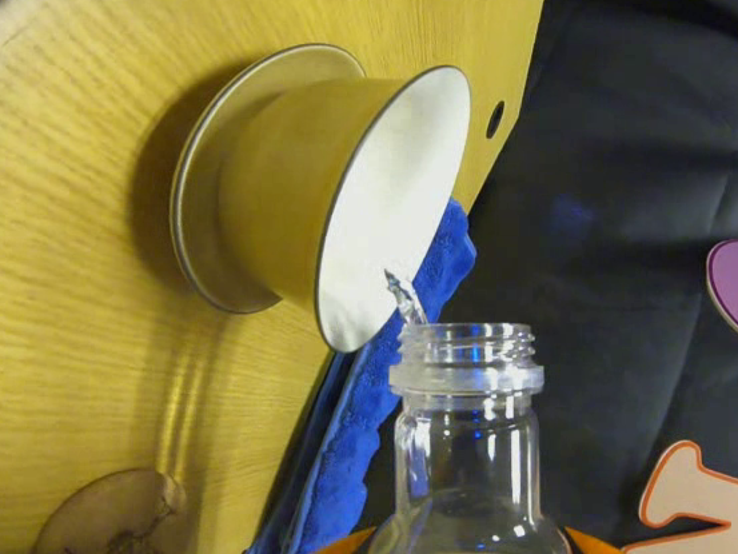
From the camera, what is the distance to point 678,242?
466 mm

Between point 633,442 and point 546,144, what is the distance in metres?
0.52

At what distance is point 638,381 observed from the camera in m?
0.41

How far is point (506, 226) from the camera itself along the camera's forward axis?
590mm

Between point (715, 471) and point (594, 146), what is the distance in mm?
571

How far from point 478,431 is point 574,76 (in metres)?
0.67

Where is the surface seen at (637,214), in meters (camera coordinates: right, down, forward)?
(0.383, -0.130, 0.501)

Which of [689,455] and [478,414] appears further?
[689,455]

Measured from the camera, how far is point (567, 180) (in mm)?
554

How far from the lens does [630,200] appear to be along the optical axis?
505 mm

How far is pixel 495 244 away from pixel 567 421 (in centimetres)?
30.9

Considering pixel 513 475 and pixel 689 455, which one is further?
pixel 689 455

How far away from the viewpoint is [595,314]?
478 millimetres

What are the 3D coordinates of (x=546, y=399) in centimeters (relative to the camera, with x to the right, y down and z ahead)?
(21.6, 16.8, 44.2)

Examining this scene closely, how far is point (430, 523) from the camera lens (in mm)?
85

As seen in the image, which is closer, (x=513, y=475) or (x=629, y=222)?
(x=513, y=475)

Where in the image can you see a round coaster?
[108, 547]

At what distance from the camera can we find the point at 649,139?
1.530ft
